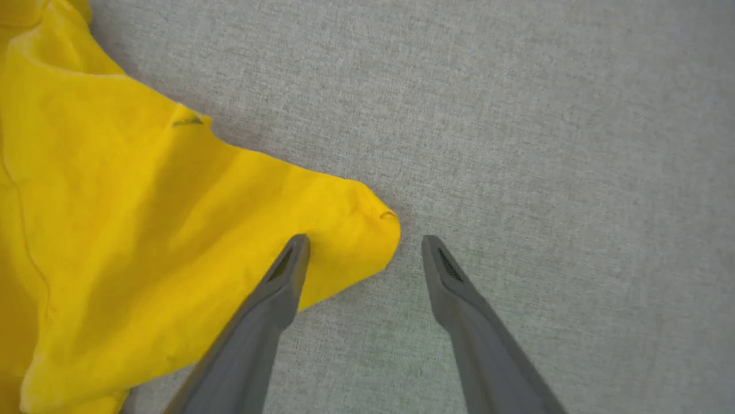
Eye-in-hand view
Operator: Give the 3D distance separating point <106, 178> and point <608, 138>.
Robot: ~22.3 cm.
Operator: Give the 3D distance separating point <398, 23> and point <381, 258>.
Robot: ~10.8 cm.
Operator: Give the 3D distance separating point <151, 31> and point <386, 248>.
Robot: ~14.2 cm.
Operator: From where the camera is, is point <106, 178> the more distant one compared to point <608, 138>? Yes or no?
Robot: No.
